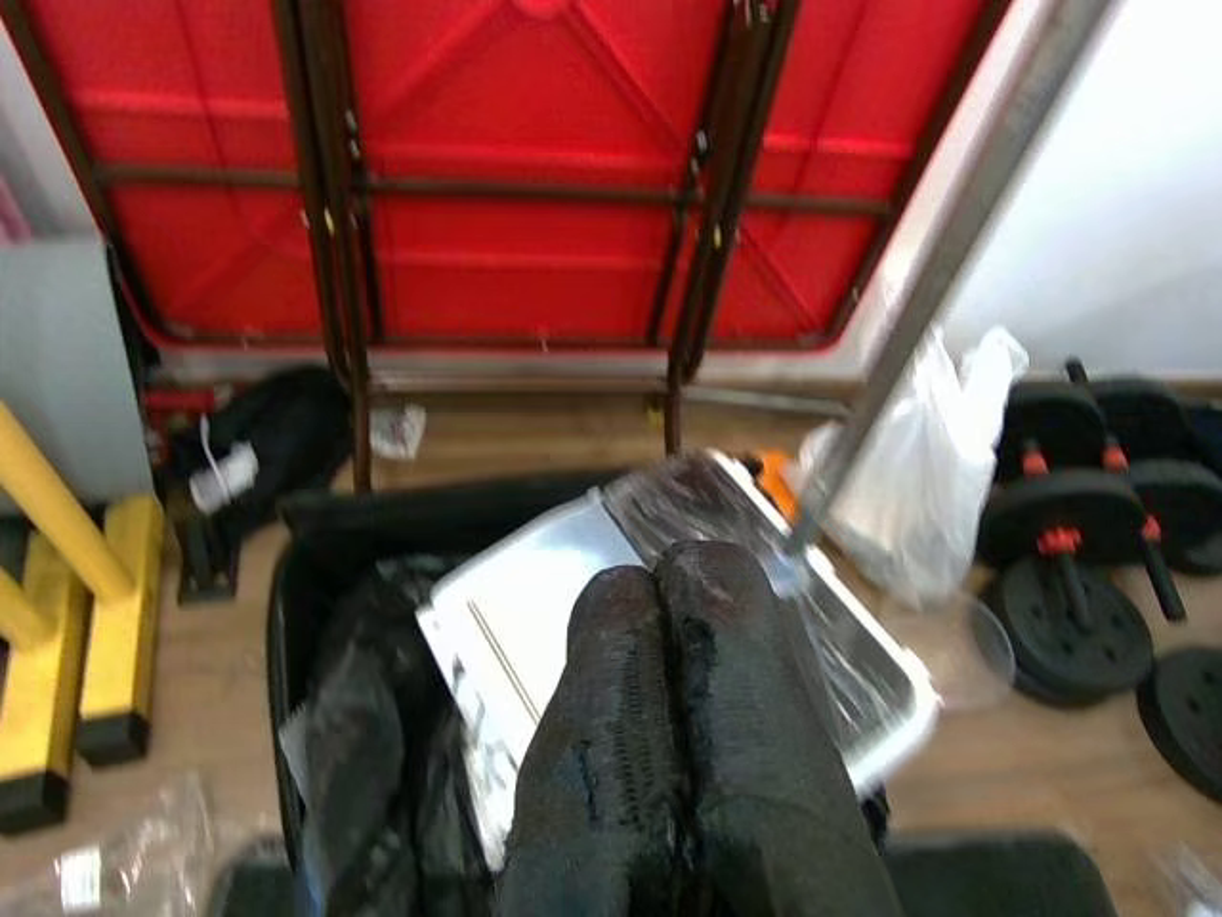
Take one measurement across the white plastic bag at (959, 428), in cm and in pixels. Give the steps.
Actual size ~ 36.1 cm
Edge pixels: (876, 582), (1009, 337)
Apparent size = sqrt((1009 - 876)**2 + (582 - 337)**2) = 279 px
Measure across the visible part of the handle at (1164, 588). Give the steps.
Actual size ~ 11.6 cm
Edge pixels: (1144, 536), (1178, 622)
Apparent size = sqrt((1178 - 1144)**2 + (622 - 536)**2) = 92 px
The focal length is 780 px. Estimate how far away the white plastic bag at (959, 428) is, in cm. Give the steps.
Distance from the camera = focal length * actual size / apparent size = 780 * 36.1 / 279 = 100.9 cm
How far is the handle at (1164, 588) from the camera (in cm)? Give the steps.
Distance from the camera = focal length * actual size / apparent size = 780 * 11.6 / 92 = 98.3 cm
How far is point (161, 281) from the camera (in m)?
0.833
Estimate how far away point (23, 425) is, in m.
0.709
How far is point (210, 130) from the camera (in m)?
0.717
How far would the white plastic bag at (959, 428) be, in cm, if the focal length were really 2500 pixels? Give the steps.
Distance from the camera = focal length * actual size / apparent size = 2500 * 36.1 / 279 = 323.5 cm
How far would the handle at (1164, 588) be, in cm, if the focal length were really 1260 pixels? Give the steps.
Distance from the camera = focal length * actual size / apparent size = 1260 * 11.6 / 92 = 158.9 cm
